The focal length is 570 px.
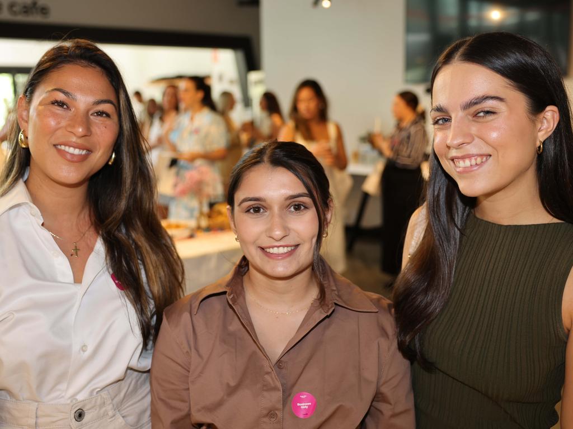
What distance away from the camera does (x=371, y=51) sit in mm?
6926

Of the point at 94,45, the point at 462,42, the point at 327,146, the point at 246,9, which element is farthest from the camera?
the point at 246,9

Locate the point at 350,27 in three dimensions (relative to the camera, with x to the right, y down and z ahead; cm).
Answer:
(79, -234, 709)

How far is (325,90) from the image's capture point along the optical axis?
7500mm

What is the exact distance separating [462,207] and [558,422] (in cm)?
71

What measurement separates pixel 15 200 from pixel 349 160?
6.01m

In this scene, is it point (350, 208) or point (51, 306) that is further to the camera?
point (350, 208)

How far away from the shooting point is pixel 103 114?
1.72 m

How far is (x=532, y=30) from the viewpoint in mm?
5262

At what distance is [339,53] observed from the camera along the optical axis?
7.26 metres

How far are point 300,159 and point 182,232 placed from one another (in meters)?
1.98

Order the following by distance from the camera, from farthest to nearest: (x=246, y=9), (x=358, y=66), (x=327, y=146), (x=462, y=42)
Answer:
(x=246, y=9) → (x=358, y=66) → (x=327, y=146) → (x=462, y=42)

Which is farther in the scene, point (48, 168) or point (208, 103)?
point (208, 103)

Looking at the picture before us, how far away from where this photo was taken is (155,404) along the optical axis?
1630mm

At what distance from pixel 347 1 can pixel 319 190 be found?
5994 millimetres

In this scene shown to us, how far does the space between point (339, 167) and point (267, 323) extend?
3.19 metres

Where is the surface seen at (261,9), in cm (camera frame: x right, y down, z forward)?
(-35, -291, 807)

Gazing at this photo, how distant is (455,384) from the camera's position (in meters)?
1.60

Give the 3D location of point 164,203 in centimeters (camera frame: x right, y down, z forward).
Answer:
(-91, -8, 425)

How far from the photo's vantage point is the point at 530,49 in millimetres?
1438

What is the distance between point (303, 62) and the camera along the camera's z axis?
770 cm

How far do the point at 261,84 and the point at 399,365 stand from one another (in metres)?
8.32

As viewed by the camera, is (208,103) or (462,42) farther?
(208,103)
